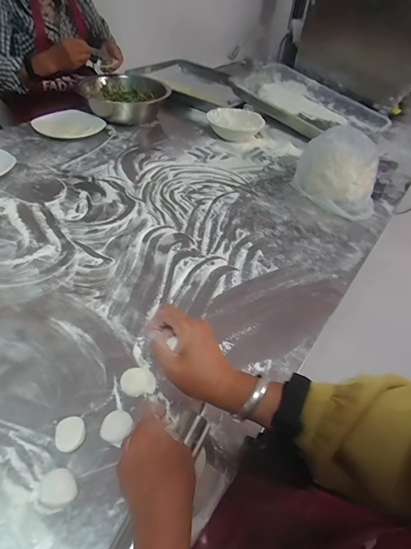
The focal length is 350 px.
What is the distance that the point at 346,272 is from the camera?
687 mm

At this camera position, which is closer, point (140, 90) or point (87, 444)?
point (87, 444)

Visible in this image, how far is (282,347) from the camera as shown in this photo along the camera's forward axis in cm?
53.7

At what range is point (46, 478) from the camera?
0.38 meters

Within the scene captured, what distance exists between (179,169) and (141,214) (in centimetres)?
23.3

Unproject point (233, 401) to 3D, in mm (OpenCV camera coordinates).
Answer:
(29, 131, 362)

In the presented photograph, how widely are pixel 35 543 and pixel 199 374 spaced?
223mm

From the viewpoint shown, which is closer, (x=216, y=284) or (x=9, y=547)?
(x=9, y=547)

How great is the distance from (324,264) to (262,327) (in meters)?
0.22

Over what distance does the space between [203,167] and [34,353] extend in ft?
2.14

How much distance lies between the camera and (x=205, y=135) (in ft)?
3.68

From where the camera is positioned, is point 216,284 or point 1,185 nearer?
point 216,284

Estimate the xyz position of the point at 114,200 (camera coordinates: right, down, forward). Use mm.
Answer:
(-204, -166, 785)

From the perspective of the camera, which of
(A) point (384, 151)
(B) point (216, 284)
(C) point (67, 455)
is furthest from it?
(A) point (384, 151)

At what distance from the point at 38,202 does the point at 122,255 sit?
10.28 inches

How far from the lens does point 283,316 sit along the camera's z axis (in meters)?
0.58

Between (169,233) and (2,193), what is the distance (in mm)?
381

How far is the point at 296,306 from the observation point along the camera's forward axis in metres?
0.60

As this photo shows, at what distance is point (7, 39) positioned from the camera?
3.612ft

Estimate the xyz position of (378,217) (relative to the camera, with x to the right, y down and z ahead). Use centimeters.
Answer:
(41.2, -13.4, 83.5)

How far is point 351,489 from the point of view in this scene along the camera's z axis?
34.4 cm

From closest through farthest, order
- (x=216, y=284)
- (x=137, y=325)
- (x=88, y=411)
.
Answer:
(x=88, y=411), (x=137, y=325), (x=216, y=284)

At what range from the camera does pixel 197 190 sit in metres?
0.85
